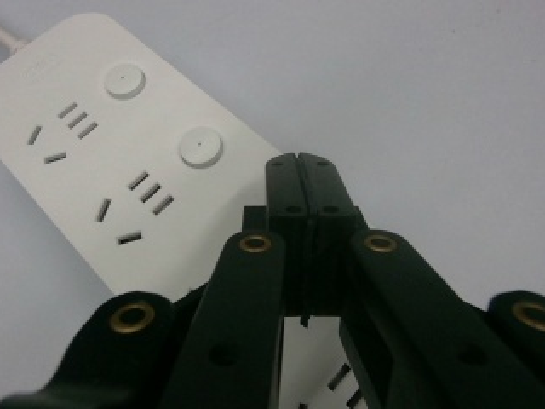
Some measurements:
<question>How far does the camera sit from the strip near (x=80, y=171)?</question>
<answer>4.9 inches</answer>
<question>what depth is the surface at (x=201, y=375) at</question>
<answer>1.9 inches</answer>
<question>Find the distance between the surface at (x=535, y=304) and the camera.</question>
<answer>2.5 inches</answer>
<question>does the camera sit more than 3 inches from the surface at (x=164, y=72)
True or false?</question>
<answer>true</answer>
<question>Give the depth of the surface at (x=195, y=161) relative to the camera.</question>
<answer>4.8 inches</answer>
